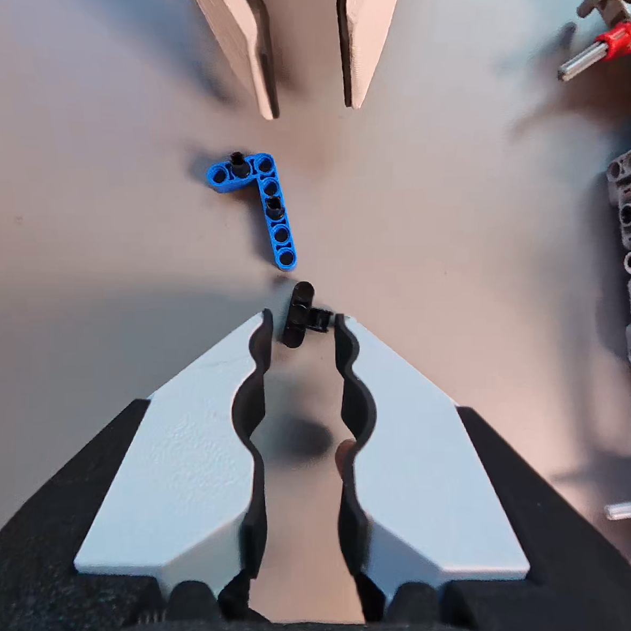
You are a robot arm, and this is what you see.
point x=147, y=574 z-depth - 58mm
point x=312, y=368 distance from lens - 156mm
depth to point x=286, y=509 - 152mm
depth at point x=109, y=192 - 158mm
